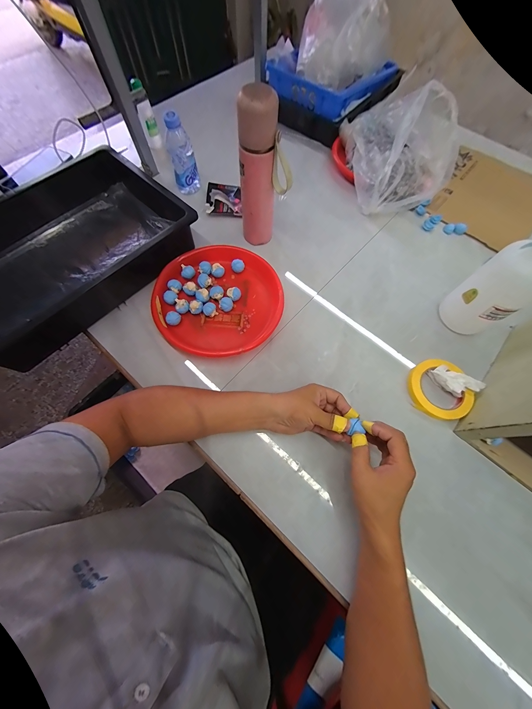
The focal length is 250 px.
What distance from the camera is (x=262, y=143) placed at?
399 mm

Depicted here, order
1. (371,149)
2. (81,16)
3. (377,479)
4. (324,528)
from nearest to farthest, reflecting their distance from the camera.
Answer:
(377,479), (324,528), (81,16), (371,149)

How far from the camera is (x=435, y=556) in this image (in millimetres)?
385

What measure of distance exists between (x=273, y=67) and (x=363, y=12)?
0.224m

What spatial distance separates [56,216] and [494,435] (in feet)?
3.038

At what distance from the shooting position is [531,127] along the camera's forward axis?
131.0cm

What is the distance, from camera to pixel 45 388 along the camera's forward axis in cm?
113.8

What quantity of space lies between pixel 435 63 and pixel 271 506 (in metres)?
2.324

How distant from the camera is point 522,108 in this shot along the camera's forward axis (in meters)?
1.297

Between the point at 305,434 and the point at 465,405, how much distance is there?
28.8 cm

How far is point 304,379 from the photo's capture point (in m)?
0.471

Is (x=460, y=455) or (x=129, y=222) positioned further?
(x=129, y=222)

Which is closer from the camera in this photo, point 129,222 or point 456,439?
point 456,439

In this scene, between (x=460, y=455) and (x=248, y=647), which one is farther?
(x=460, y=455)

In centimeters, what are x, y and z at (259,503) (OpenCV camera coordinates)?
(-1.0, 23.6, 39.5)

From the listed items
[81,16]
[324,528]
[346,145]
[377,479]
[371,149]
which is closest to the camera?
[377,479]

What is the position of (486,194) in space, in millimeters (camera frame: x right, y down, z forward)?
(587, -427, 666)

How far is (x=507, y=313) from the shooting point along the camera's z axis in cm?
41.8

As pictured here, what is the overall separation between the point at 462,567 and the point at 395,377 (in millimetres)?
298

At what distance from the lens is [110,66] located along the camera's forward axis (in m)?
0.486

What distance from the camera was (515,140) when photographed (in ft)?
4.490

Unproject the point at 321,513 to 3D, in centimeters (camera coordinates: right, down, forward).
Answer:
(8.6, 24.7, 38.8)

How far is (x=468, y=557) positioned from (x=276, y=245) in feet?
2.170
